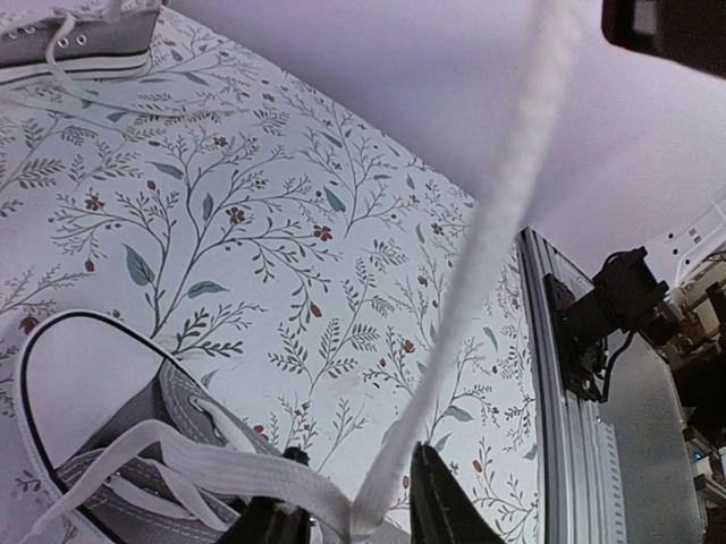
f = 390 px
end effector lateral offset to the shoe at (74, 44):
246 mm to the left.
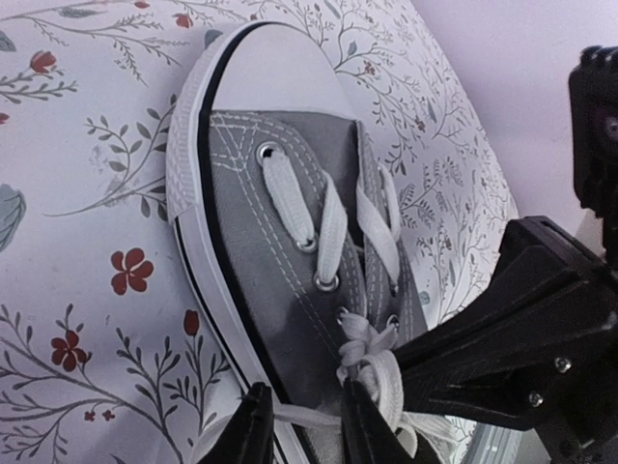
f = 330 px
end effector lateral offset to the grey sneaker at (282, 200):
8 mm to the left.
